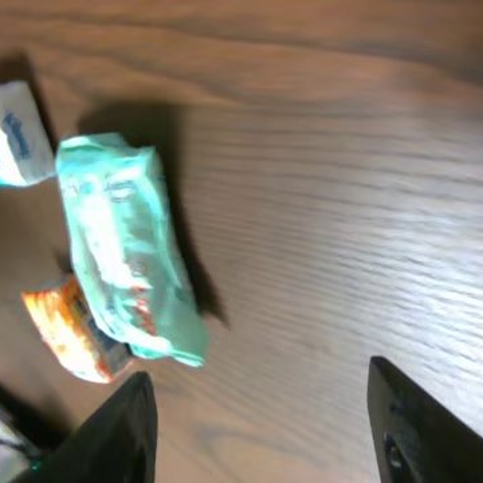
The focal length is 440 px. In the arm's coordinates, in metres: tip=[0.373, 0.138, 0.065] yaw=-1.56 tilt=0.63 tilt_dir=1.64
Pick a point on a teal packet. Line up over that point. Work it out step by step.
Teal packet: pixel (128, 263)
Where the gripper would land: (382, 258)
Gap right in the picture ≈ -0.105 m
Gap up in the picture ≈ -0.026 m
Picture right, in the arm's axes = (cos(yaw), sin(yaw)) = (cos(-1.56), sin(-1.56)) = (0.011, -1.000)
Picture up, in the arm's axes = (-sin(yaw), cos(yaw)) = (1.000, 0.011)
Move = gap right · picture right + gap up · picture up = -0.105 · (0.011, -1.000) + (-0.026) · (1.000, 0.011) = (-0.027, 0.105) m
Target = tip + move = (0.373, 0.138) + (-0.027, 0.105) = (0.346, 0.243) m
Length of the move = √((-0.027)² + 0.105²) = 0.108 m
Lined up before the move (within 0.02 m)? 0.108 ≥ 0.02, so no
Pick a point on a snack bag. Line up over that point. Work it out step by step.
Snack bag: pixel (93, 356)
Where the gripper would land: (382, 258)
Gap right in the picture ≈ -0.167 m
Gap up in the picture ≈ -0.119 m
Picture right, in the arm's axes = (cos(yaw), sin(yaw)) = (cos(-1.56), sin(-1.56)) = (0.011, -1.000)
Picture up, in the arm's axes = (-sin(yaw), cos(yaw)) = (1.000, 0.011)
Move = gap right · picture right + gap up · picture up = -0.167 · (0.011, -1.000) + (-0.119) · (1.000, 0.011) = (-0.121, 0.166) m
Target = tip + move = (0.373, 0.138) + (-0.121, 0.166) = (0.252, 0.304) m
Length of the move = √((-0.121)² + 0.166²) = 0.205 m
Lined up before the move (within 0.02 m)? 0.205 ≥ 0.02, so no
